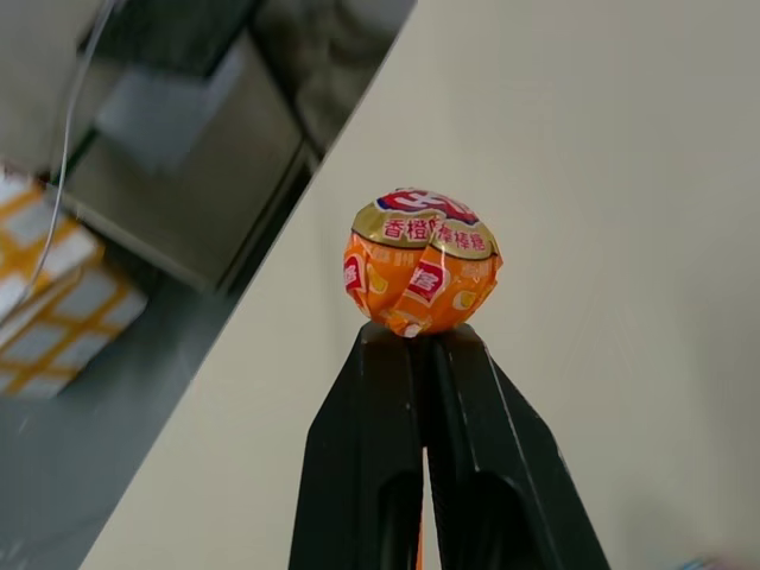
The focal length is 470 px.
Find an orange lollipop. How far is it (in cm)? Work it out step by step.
Position in the image: (420, 260)
Endpoints: (350, 241), (492, 289)
Apparent size = sqrt((492 - 350)**2 + (289 - 241)**2) = 150 px
Actual size ~ 2.6 cm
Depth = focal length * actual size / apparent size = 470 * 2.6 / 150 = 8.1 cm
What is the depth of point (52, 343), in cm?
105.1
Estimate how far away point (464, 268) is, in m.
0.076
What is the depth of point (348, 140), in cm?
27.8
